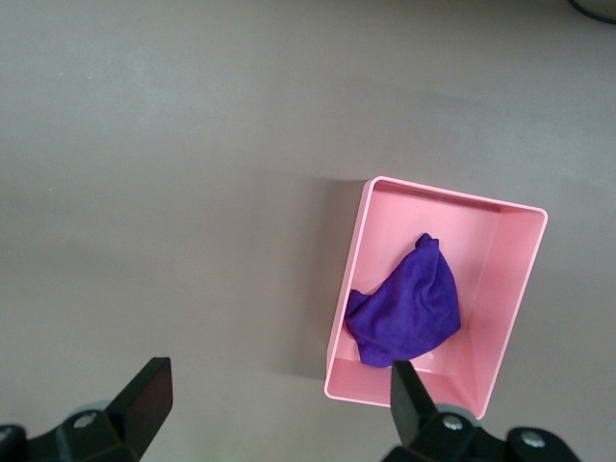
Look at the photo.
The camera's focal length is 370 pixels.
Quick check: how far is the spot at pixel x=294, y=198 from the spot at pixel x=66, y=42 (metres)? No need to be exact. 0.39
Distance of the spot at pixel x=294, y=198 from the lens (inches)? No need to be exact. 23
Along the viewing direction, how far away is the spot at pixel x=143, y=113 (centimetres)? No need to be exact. 55
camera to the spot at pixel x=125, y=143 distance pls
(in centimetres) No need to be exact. 55
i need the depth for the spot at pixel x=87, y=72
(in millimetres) 534
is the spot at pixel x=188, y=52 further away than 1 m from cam No
